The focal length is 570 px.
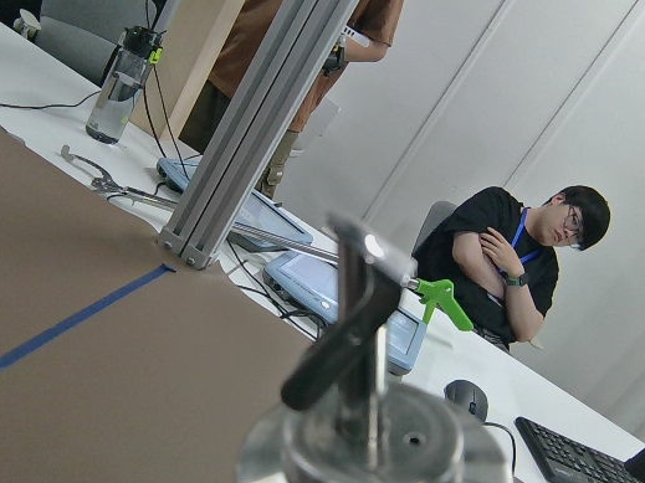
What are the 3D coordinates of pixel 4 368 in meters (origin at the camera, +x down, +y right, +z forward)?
(0.089, -0.224, 0.402)

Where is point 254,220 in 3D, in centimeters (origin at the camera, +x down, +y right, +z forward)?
(-4.1, -13.3, 111.7)

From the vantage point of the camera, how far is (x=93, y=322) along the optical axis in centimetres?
49.6

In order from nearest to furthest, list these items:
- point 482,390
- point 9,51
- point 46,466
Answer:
point 46,466, point 482,390, point 9,51

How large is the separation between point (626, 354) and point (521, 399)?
63.15 inches

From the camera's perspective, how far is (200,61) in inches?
49.92

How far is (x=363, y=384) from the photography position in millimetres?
174

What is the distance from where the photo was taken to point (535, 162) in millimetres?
2391

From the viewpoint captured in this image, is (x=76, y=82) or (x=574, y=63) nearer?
(x=76, y=82)

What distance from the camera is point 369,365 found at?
171 millimetres

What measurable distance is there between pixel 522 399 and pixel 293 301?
0.53m

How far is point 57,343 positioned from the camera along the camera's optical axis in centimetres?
45.0

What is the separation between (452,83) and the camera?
238.9 cm

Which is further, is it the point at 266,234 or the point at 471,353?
the point at 471,353

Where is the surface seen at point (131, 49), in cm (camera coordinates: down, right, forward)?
(-36.3, -36.0, 107.1)

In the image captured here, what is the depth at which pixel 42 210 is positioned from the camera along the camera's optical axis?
60.1cm

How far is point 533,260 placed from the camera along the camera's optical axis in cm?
204.6

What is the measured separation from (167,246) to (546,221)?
1633 millimetres

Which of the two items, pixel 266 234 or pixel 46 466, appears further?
pixel 266 234

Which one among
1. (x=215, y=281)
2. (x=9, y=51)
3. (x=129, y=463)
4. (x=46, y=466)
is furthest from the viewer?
(x=9, y=51)

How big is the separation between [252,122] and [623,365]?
7.907 feet

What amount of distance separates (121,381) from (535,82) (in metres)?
2.26

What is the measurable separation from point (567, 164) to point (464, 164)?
0.41 meters
